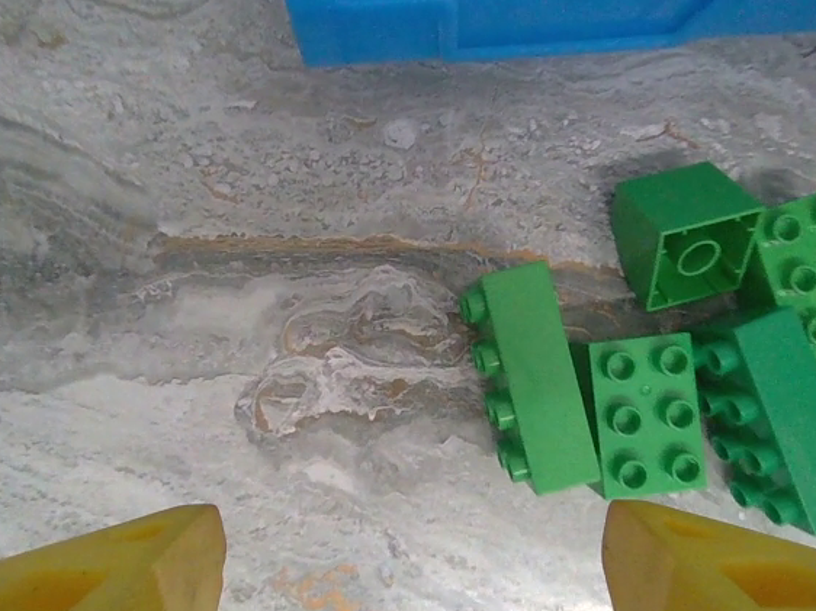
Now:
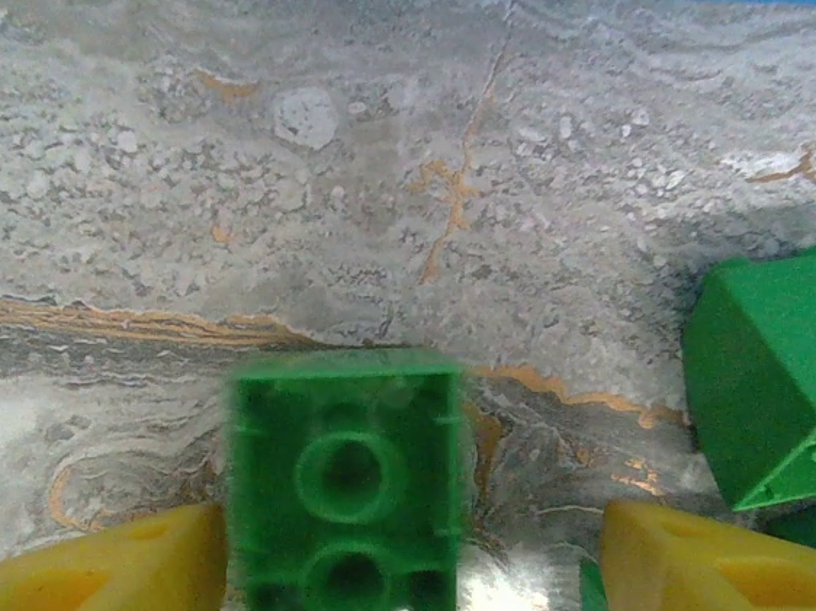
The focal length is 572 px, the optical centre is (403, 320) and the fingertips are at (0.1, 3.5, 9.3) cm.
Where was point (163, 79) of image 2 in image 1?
[329, 123]
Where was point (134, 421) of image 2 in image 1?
[324, 294]
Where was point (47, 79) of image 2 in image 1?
[275, 129]
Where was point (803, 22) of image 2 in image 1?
[654, 57]
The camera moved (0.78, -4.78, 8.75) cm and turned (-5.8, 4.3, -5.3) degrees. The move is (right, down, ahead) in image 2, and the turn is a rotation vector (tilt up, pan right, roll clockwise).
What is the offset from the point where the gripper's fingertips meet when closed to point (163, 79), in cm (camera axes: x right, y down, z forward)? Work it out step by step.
Match in image 1: (329, 123)
Lens distortion: small
Corrected for the turn = (329, 123) rotated by (5.8, -4.3, 5.3) degrees = (303, 44)
Parallax in x = 303 - 163 = 140 px
Pixels from centre = 303 - 403 = -100 px
Depth = (focal length * move right - pixels from centre * move ahead) / parallax = (572 * 0.78 - (-100) * 8.75) / 140 = (446.16 - (-875)) / 140 = 1321.16 / 140 = 9.4 cm
Right of the camera = (x - centre x) * depth / focal length = (163 - 403) * 9.4 / 572 = -3.9 cm
Down from the camera = (y - centre y) * depth / focal length = (79 - 320) * 9.4 / 572 = -4.0 cm
From the fingertips = (right, down, depth) - fingertips = (-3.9, -4.0, 9.4) - (0.1, 3.5, 9.3) = (-4.0, -7.5, 0.1) cm
Would closing now pinch that exact spot? no
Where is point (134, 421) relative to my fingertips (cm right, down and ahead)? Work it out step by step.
Match in image 1: (324, 294)
Lens distortion: small
Corrected for the turn = (324, 294) rotated by (5.8, -4.3, 5.3) degrees = (284, 225)
Parallax in y = 225 - 421 = -196 px
Pixels from centre = 225 - 320 = -95 px
Depth = (focal length * move down - pixels from centre * move ahead) / parallax = (572 * (-4.78) - (-95) * 8.75) / (-196) = (-2734.16 - (-831.25)) / (-196) = -1902.91 / (-196) = 9.7 cm
Right of the camera = (x - centre x) * depth / focal length = (134 - 403) * 9.7 / 572 = -4.6 cm
Down from the camera = (y - centre y) * depth / focal length = (421 - 320) * 9.7 / 572 = 1.7 cm
From the fingertips = (right, down, depth) - fingertips = (-4.6, 1.7, 9.7) - (0.1, 3.5, 9.3) = (-4.7, -1.8, 0.4) cm
Would closing now pinch that exact spot? maybe
